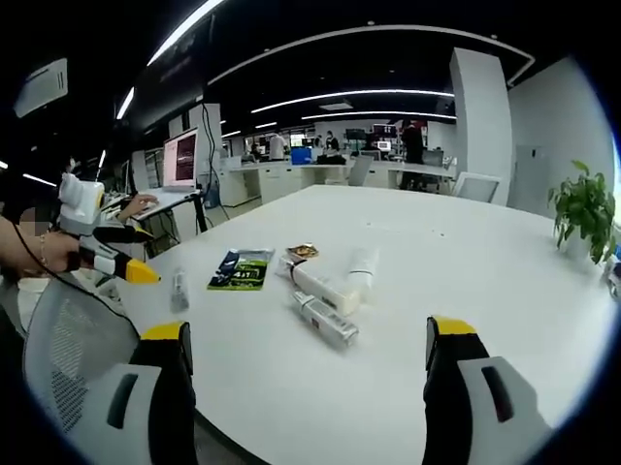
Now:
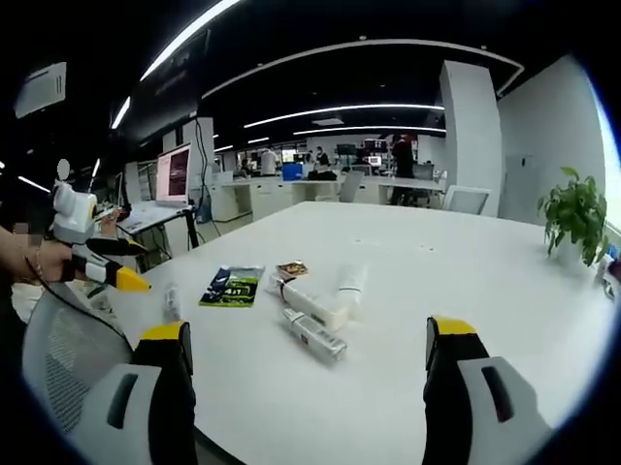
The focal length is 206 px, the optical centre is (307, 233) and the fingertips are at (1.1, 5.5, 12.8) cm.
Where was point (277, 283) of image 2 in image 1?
[287, 265]
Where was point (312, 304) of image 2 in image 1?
[323, 287]
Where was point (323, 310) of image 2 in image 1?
[334, 293]
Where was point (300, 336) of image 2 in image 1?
[311, 320]
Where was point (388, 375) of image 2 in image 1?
[399, 361]
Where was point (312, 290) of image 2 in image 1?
[322, 273]
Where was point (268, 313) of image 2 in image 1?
[278, 296]
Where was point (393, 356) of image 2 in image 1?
[404, 342]
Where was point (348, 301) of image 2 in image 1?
[360, 284]
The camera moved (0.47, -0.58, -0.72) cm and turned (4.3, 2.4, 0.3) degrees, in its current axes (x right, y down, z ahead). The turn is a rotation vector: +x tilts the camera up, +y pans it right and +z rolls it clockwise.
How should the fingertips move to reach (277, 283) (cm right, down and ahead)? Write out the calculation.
Match in image 1: (287, 265)
Lens distortion: small
With the camera's turn undone = (287, 265) rotated by (-4.3, -2.4, -0.3) degrees = (278, 281)
Disparity in y = 281 − 283 = -2 px, too small to triangulate
Estimated depth ≈ 38.0 cm
Right of the camera ≈ -5.6 cm
Down from the camera ≈ 9.5 cm
Offset = (right, down, depth) − fingertips = (-5.6, 9.5, 38.0) − (1.1, 5.5, 12.8) = (-6.7, 4.0, 25.2) cm
Between the fingers? no
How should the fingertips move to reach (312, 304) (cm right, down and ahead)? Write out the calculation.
Match in image 1: (323, 287)
Lens distortion: small
With the camera's turn undone = (323, 287) rotated by (-4.3, -2.4, -0.3) degrees = (315, 304)
Disparity in x = 315 − 312 = 3 px, too small to triangulate
Estimated depth ≈ 29.4 cm
Right of the camera ≈ 0.8 cm
Down from the camera ≈ 10.7 cm
Offset = (right, down, depth) − fingertips = (0.8, 10.7, 29.4) − (1.1, 5.5, 12.8) = (-0.3, 5.2, 16.6) cm
Between the fingers? no
